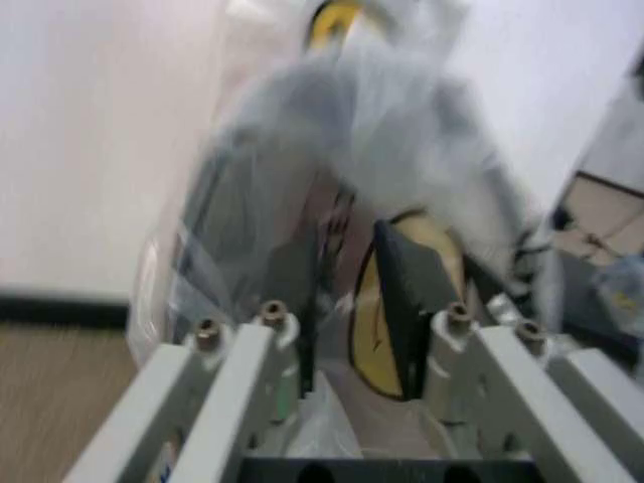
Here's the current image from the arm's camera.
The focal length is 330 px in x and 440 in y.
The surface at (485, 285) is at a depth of 24.6 centimeters.
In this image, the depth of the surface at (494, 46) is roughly 47.1 centimeters.
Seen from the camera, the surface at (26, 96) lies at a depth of 36.9 centimeters.
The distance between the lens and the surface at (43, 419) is 40.3 centimeters.
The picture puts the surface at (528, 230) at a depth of 22.3 centimeters.
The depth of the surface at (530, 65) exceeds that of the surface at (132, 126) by 9.3 centimeters.
